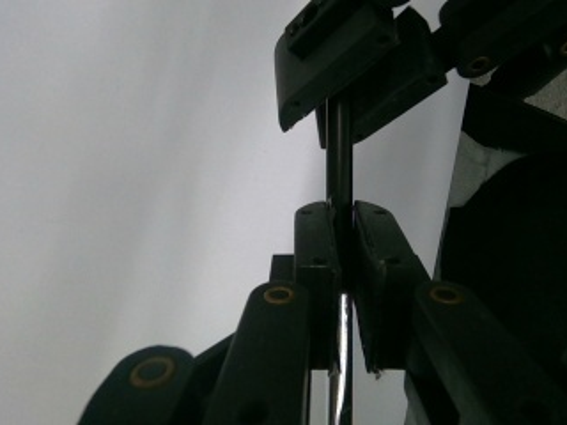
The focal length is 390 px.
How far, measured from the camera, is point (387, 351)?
7.8 cm

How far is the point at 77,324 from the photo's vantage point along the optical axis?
0.650 ft

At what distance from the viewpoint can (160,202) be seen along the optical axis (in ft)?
0.69

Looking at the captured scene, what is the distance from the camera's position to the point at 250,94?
22.0 cm

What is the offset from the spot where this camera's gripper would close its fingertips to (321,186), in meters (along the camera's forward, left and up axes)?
(0.105, -0.007, 0.022)

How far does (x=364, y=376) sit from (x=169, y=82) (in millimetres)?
195

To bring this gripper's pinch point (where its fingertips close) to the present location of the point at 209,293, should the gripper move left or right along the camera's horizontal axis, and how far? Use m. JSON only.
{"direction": "left", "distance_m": 0.054}

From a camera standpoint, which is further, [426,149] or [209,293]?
[426,149]

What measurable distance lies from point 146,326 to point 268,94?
0.14m

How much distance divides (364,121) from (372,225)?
0.084 feet

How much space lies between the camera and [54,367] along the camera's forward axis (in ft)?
0.64

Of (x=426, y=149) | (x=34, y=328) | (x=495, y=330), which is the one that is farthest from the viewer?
(x=426, y=149)

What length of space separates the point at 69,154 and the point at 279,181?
0.11 m

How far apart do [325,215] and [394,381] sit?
160 millimetres

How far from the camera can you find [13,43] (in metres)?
0.21

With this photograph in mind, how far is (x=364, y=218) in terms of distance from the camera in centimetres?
9.0

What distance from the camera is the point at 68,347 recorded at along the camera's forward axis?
0.645 ft

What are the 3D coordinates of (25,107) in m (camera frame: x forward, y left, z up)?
(0.207, 0.135, 0.055)

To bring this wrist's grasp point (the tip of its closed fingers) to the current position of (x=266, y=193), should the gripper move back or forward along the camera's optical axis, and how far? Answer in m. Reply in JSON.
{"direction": "forward", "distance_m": 0.102}

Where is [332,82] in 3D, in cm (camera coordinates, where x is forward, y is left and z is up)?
(8.2, -1.1, 2.8)

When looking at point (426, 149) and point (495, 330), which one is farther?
point (426, 149)

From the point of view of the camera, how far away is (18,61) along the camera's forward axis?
0.686ft

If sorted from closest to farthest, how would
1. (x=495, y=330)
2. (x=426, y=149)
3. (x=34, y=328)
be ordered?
1. (x=495, y=330)
2. (x=34, y=328)
3. (x=426, y=149)

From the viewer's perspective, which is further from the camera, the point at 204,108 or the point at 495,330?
the point at 204,108

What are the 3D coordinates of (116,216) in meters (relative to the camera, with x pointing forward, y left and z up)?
(0.206, 0.088, -0.002)

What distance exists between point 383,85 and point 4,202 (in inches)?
7.89

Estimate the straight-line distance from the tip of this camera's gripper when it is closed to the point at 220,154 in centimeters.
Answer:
12.0
